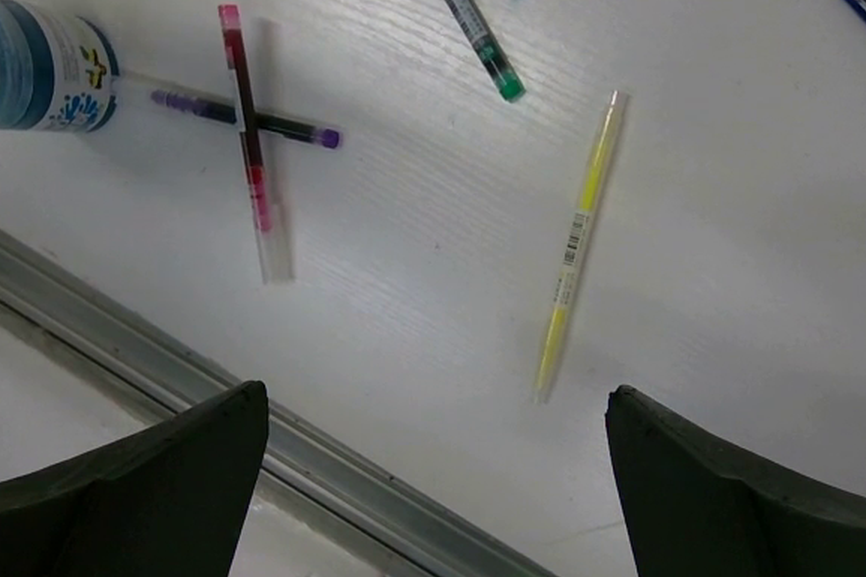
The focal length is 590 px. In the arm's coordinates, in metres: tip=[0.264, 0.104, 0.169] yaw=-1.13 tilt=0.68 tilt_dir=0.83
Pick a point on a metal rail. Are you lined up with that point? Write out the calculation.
Metal rail: pixel (340, 468)
Where the gripper would land if lowered straight down: (541, 287)
Offset right in the picture ≈ -0.121 m
Offset up in the picture ≈ -0.120 m
Picture right, in the arm's axes = (cos(yaw), sin(yaw)) = (cos(-1.13), sin(-1.13)) = (0.427, -0.904)
Picture up, in the arm's axes = (-sin(yaw), cos(yaw)) = (0.904, 0.427)
Move = offset right · picture right + offset up · picture up = -0.121 · (0.427, -0.904) + (-0.120) · (0.904, 0.427) = (-0.160, 0.058) m
Target = tip + move = (0.264, 0.104) + (-0.160, 0.058) = (0.104, 0.162) m
Distance to move = √((-0.160)² + 0.058²) = 0.170 m
Lined up (within 0.02 m)? 0.170 ≥ 0.02, so no
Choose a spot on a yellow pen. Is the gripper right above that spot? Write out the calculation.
Yellow pen: pixel (580, 243)
Where the gripper would land if lowered straight down: (541, 287)
Offset right in the picture ≈ 0.018 m
Offset up in the picture ≈ 0.022 m
Picture right, in the arm's axes = (cos(yaw), sin(yaw)) = (cos(-1.13), sin(-1.13)) = (0.427, -0.904)
Picture up, in the arm's axes = (-sin(yaw), cos(yaw)) = (0.904, 0.427)
Move = offset right · picture right + offset up · picture up = 0.018 · (0.427, -0.904) + 0.022 · (0.904, 0.427) = (0.028, -0.007) m
Target = tip + move = (0.264, 0.104) + (0.028, -0.007) = (0.292, 0.097) m
Distance to move = √(0.028² + (-0.007)²) = 0.029 m
Lined up (within 0.02 m)? 0.029 ≥ 0.02, so no
